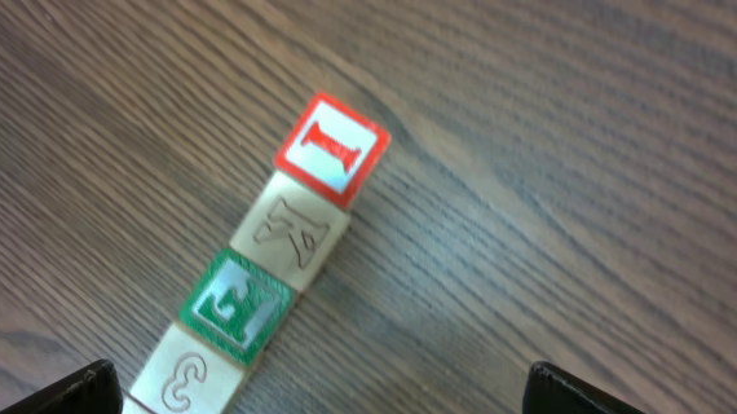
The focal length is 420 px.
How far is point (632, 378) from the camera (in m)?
0.157
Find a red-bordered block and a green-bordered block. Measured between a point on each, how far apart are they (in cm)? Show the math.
Red-bordered block: pixel (336, 144), depth ≈ 13.9 cm
Green-bordered block: pixel (238, 303), depth ≈ 13.8 cm
Difference across the image ≈ 6.2 cm
Depth difference = 13.9 − 13.8 = 0.1 cm
Total distance = √(difference across the image² + depth difference²) = √(6.2² + 0.1²) = 6.2 cm
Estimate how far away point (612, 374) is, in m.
0.158
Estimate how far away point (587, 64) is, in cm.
16.5
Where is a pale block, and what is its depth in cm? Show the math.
Pixel: (189, 381)
Edges: (150, 358), (224, 408)
Size in pixels = √((224 − 150)² + (408 − 358)²) = 89 px
Actual size ≈ 3.0 cm
Depth = focal length × actual size / size in pixels = 420 × 3.0 / 89 = 14.2 cm
